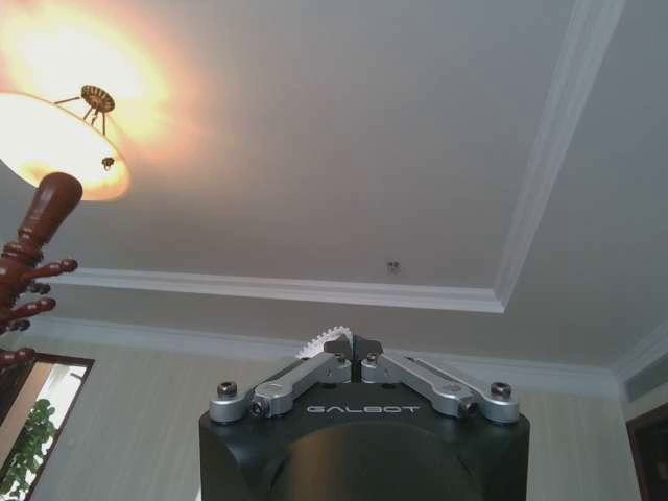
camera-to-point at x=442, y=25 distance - 4.4 ft
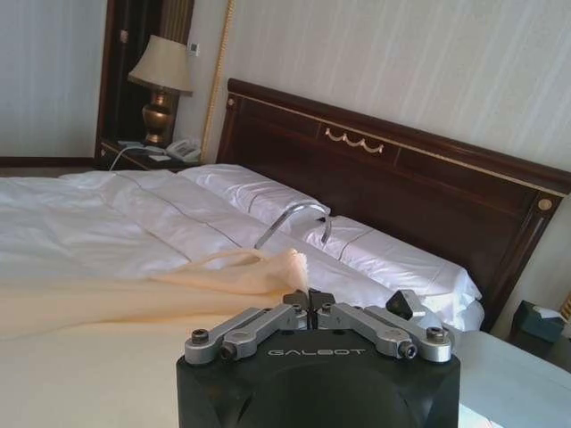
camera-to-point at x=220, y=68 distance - 8.0 ft
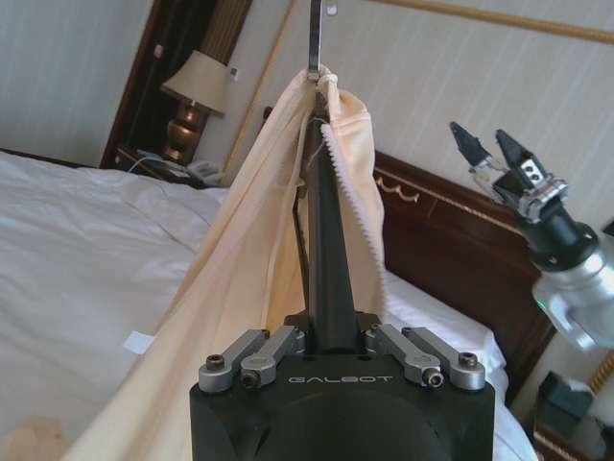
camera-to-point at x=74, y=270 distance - 2.7 ft
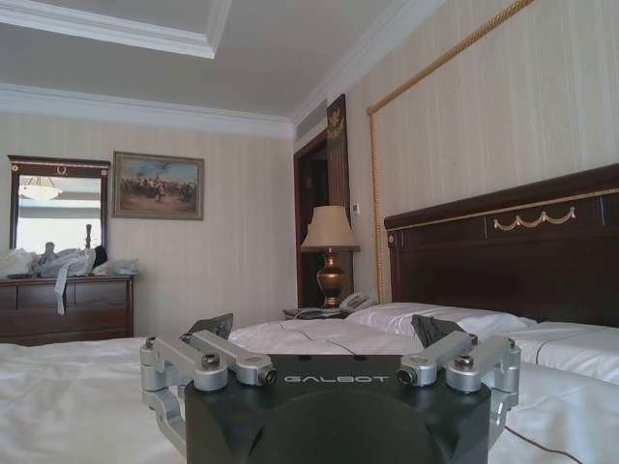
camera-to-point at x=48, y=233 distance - 10.4 ft
